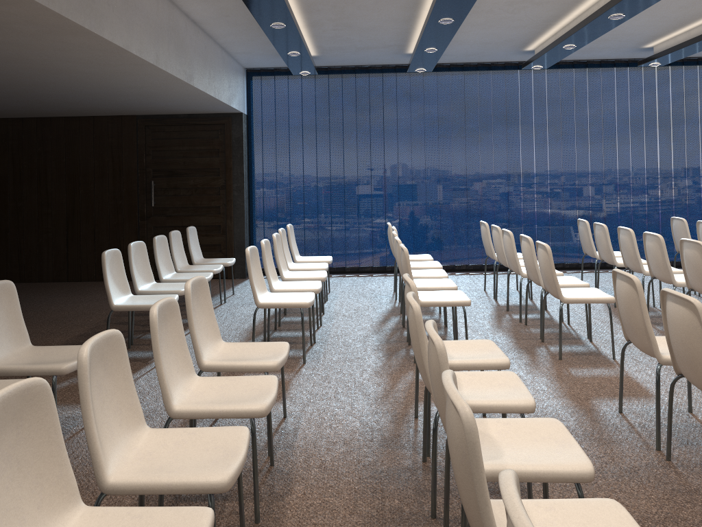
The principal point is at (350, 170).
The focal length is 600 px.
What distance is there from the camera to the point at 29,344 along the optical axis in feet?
11.9

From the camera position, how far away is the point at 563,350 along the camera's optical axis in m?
4.94

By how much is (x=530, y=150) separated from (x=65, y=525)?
324 inches

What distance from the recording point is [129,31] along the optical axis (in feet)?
15.2

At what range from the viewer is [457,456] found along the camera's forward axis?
1528mm

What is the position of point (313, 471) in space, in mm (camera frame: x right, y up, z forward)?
(-186, -1495, 2985)

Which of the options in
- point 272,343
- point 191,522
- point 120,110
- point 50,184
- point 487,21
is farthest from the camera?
point 50,184

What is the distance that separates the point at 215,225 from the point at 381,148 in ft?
8.97

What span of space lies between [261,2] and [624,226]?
21.9 ft

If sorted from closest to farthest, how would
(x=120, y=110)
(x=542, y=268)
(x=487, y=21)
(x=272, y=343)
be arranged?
(x=272, y=343) → (x=542, y=268) → (x=487, y=21) → (x=120, y=110)

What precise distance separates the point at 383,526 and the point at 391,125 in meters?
6.95

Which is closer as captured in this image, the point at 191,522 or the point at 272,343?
the point at 191,522

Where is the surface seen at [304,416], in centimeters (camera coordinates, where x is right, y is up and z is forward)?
(-29, -151, 369)

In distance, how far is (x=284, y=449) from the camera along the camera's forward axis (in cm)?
323

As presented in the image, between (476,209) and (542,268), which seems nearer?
(542,268)

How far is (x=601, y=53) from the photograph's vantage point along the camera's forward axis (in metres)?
8.57

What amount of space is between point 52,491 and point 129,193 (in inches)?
299

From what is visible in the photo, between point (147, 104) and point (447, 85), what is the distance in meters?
4.32

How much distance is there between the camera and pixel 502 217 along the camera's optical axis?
9036 mm

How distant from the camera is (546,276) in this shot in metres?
4.88

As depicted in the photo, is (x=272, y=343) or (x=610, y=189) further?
(x=610, y=189)

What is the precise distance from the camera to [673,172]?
8.97 metres

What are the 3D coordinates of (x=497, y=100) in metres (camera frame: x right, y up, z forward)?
(2.20, 1.05, 9.05)
